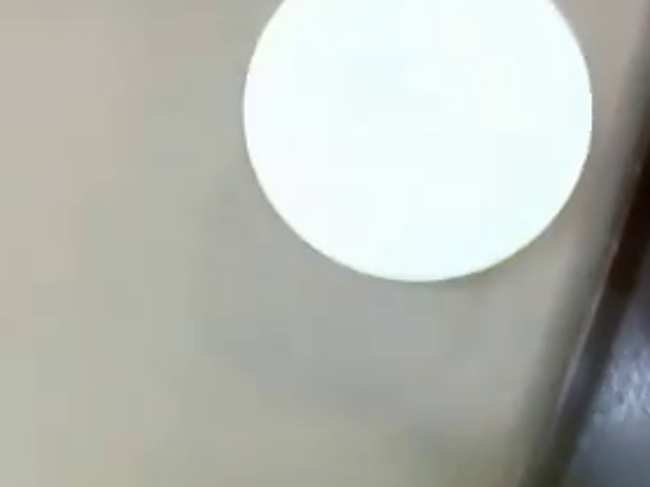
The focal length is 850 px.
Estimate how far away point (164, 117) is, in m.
0.320
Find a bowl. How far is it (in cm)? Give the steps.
Position in the image: (418, 110)
Edge pixels: (243, 110), (592, 110)
Size in the image = 592 - 243 = 349 px
Physical size ~ 11.3 cm
Depth = focal length * physical size / size in the image = 850 * 11.3 / 349 = 27.5 cm
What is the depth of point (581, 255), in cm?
30.7
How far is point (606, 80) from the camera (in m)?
0.301
